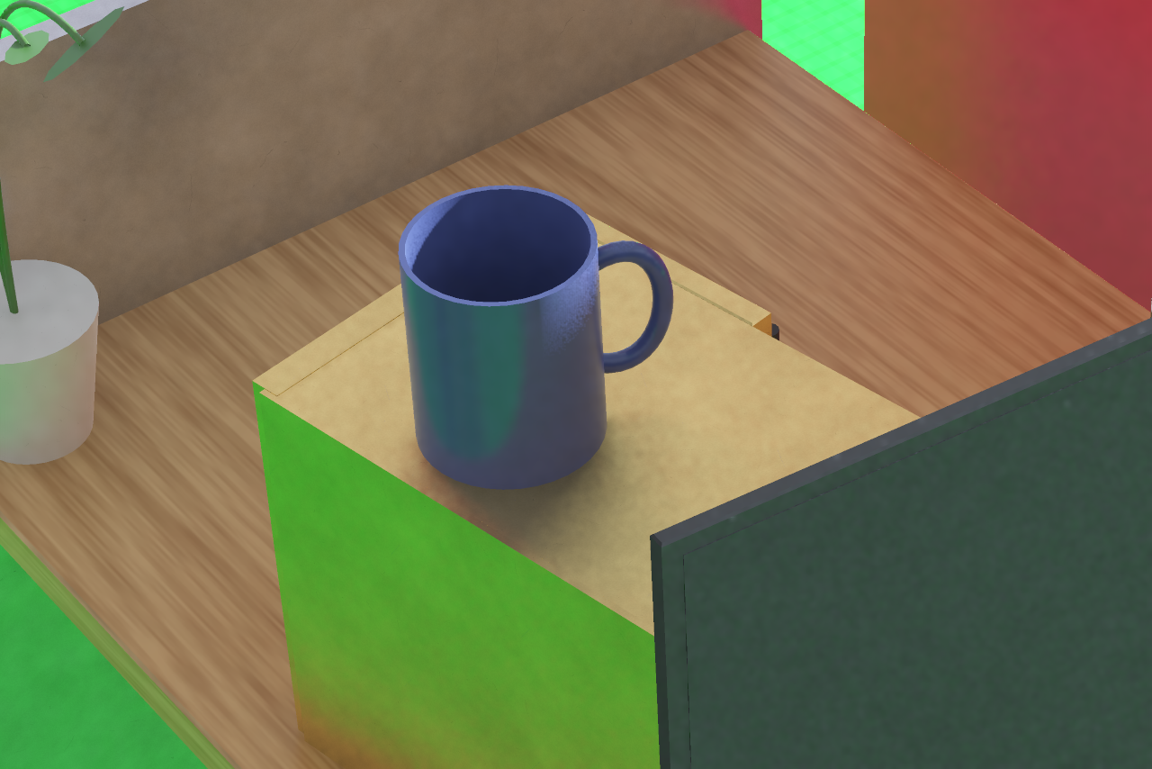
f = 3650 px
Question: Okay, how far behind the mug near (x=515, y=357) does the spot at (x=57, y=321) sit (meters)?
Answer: about 0.41 m

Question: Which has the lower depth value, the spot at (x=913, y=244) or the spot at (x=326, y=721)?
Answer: the spot at (x=326, y=721)

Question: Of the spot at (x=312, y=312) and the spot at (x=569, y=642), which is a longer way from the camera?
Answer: the spot at (x=312, y=312)

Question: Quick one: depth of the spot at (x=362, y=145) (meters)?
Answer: about 2.26 m

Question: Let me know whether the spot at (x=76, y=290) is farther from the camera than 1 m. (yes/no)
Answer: yes

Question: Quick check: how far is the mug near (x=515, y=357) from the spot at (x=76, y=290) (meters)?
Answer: about 0.50 m

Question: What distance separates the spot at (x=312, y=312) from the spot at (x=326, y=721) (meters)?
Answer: about 0.38 m

